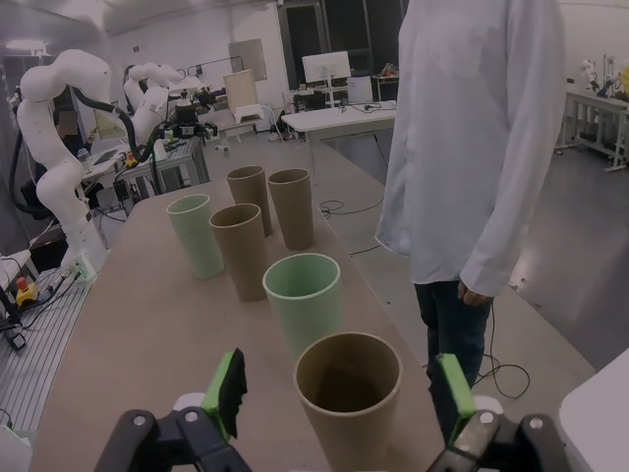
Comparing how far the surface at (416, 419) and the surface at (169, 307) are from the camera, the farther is the surface at (169, 307).
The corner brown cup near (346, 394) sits 33 cm from the camera.
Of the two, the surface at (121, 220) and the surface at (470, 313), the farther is the surface at (121, 220).
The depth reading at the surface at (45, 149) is 83 cm.
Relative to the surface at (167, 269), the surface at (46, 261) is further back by 132 cm.
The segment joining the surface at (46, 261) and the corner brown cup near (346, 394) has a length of 267 cm.
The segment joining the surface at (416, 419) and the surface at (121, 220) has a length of 276 cm.
